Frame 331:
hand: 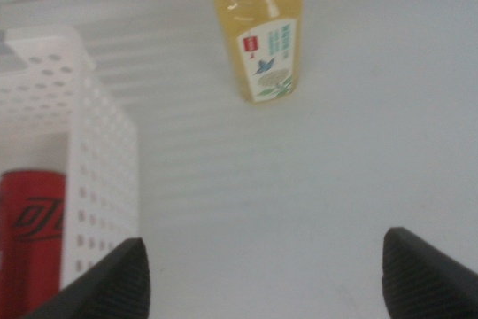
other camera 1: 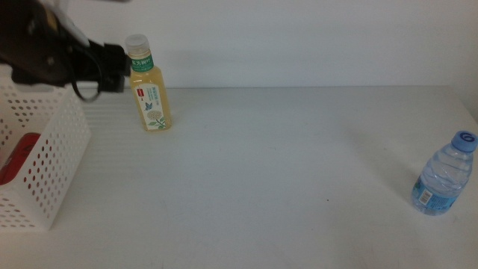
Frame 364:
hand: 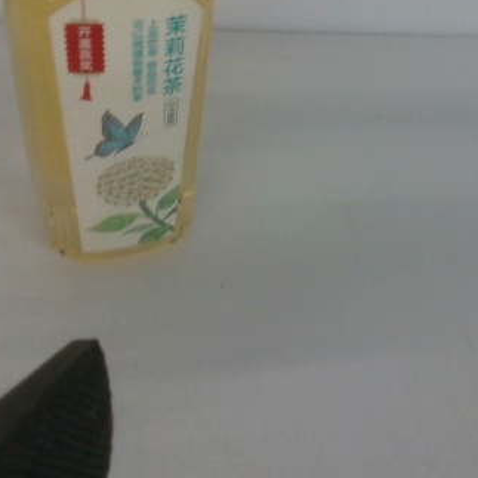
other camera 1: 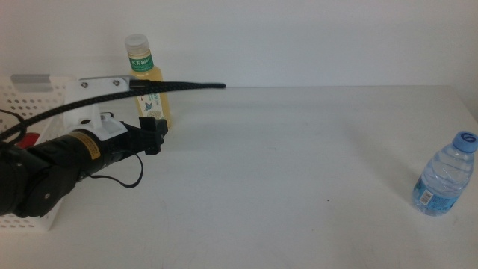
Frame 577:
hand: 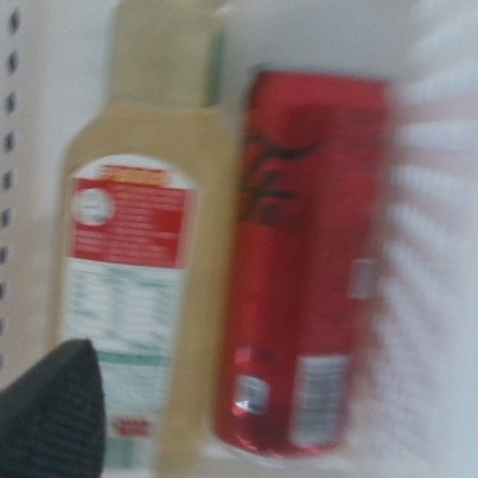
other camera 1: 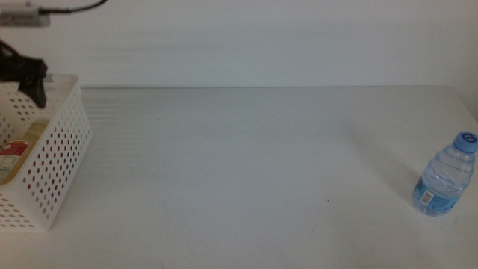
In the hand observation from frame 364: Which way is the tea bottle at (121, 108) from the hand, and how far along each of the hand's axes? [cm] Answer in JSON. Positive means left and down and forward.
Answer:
{"left_cm": 6.1, "down_cm": -2.4, "forward_cm": 12.3}
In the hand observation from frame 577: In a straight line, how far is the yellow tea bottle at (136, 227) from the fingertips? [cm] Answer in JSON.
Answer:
{"value_cm": 11.7}
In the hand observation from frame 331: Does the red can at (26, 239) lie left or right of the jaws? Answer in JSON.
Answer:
{"value": "left"}
